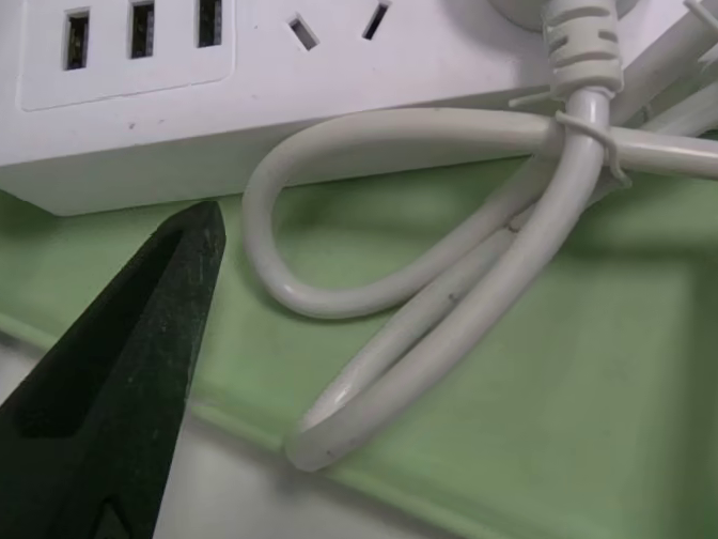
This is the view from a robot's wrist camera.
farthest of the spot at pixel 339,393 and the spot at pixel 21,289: spot at pixel 21,289
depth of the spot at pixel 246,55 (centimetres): 12.7
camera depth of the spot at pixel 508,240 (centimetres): 12.3
